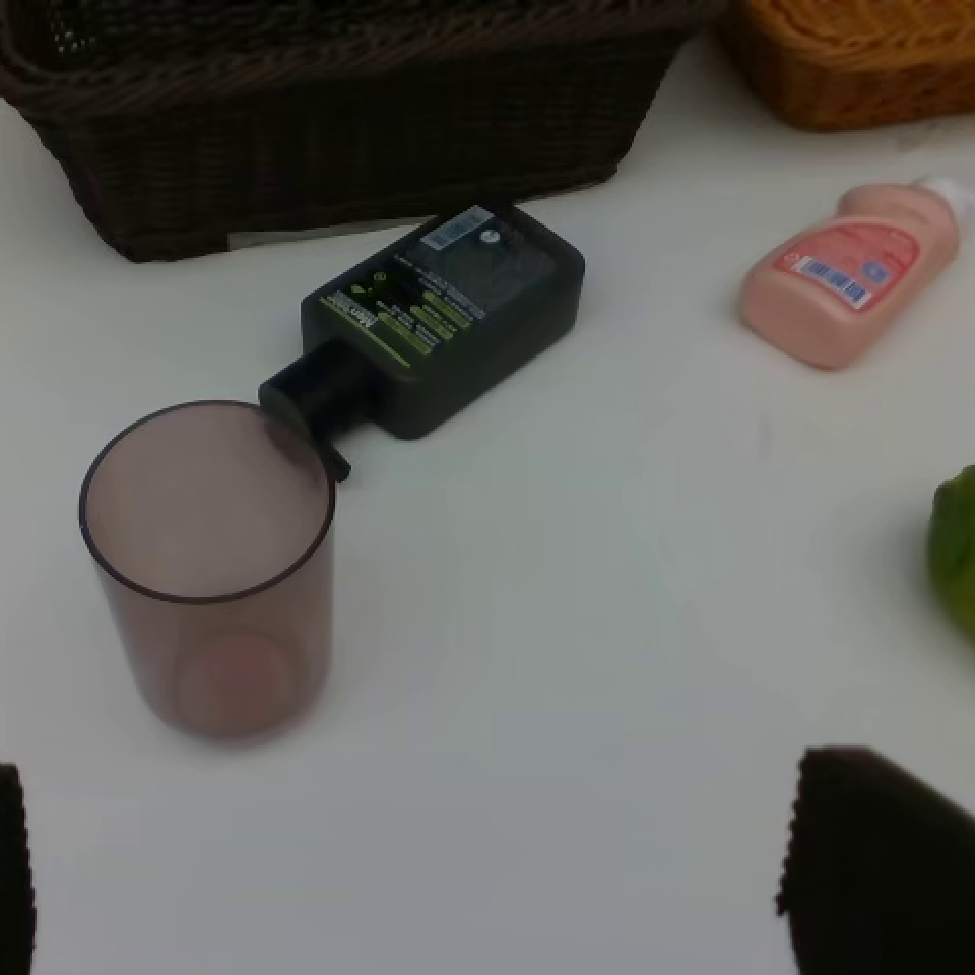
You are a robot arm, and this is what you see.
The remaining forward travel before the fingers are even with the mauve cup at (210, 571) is 24.9 cm.
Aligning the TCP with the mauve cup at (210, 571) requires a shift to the left.
